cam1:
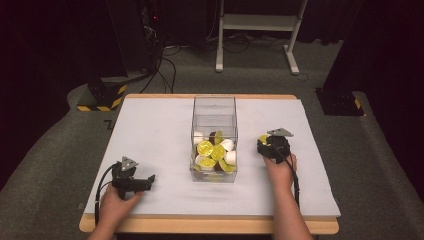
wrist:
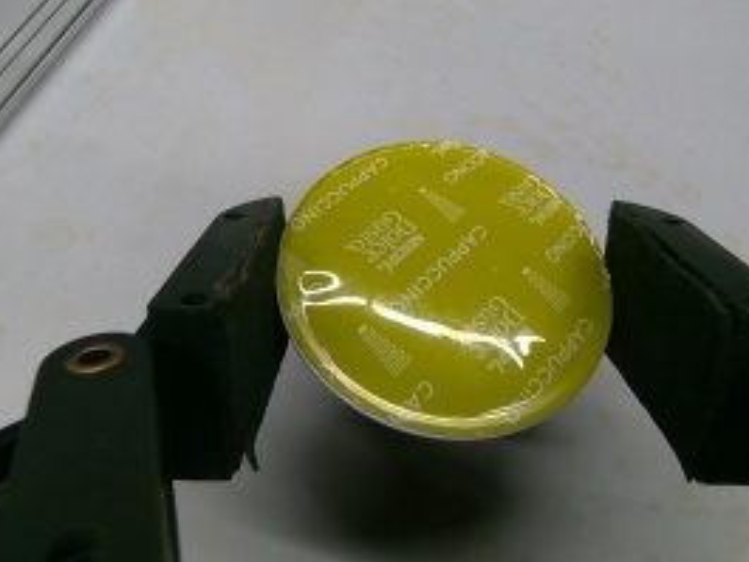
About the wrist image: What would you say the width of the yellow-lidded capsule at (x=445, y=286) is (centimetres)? The yellow-lidded capsule at (x=445, y=286): about 4.8 cm.
